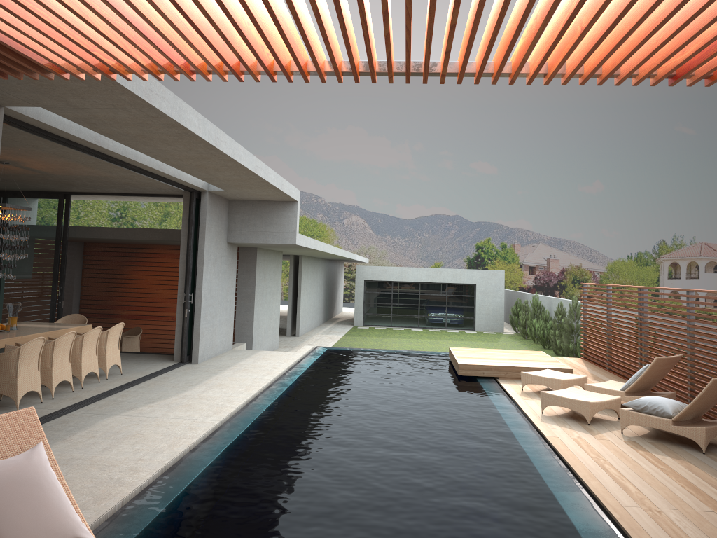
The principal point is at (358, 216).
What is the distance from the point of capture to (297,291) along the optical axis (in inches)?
944

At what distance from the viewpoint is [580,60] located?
3568mm

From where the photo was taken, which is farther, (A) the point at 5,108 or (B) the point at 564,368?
(B) the point at 564,368

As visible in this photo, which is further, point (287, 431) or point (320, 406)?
point (320, 406)

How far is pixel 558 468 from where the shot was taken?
602 centimetres

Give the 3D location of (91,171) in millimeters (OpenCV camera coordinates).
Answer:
(-4279, -722, 9912)

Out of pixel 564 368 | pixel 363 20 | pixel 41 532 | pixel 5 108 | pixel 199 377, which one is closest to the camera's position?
pixel 41 532

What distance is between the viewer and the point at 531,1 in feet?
9.19

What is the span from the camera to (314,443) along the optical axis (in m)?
6.60

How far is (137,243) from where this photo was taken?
15.9 m

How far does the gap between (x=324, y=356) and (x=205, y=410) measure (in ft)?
18.3

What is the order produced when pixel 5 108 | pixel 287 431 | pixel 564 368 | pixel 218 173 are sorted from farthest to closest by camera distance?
pixel 564 368 → pixel 218 173 → pixel 287 431 → pixel 5 108

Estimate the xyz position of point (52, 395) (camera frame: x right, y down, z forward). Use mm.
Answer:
(-4004, 2331, 8087)

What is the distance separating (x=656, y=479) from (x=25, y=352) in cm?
709

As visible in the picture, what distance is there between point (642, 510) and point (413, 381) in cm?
577

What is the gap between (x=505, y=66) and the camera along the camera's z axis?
3925 mm

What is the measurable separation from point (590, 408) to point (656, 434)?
777 millimetres

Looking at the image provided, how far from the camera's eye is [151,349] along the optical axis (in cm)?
1623

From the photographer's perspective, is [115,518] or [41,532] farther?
[115,518]

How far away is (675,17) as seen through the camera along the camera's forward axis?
3.08 m

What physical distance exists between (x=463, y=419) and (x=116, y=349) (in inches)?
222

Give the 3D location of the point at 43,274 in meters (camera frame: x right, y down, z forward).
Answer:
(-6.50, 1.20, 12.78)

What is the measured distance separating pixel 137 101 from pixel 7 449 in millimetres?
3458
